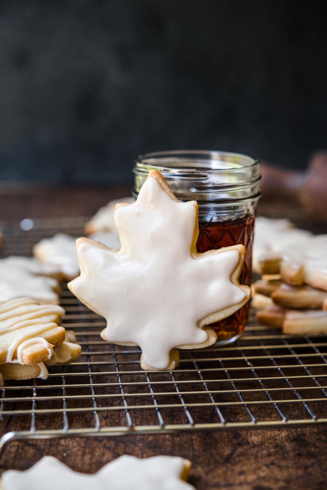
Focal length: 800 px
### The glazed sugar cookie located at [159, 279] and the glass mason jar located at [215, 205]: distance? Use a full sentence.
The estimated distance from the glass mason jar located at [215, 205] to the glazed sugar cookie located at [159, 279] is 2.1 inches.

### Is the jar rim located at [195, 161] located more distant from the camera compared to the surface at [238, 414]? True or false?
True.

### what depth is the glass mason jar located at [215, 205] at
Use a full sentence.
The camera is separated from the glass mason jar located at [215, 205] by 16.4 inches.

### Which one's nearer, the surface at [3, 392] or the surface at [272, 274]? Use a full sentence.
Of the surface at [3, 392] and the surface at [272, 274], nearest the camera position is the surface at [3, 392].

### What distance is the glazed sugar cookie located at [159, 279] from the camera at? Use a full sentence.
The camera depth at the glazed sugar cookie located at [159, 279] is 15.5 inches.

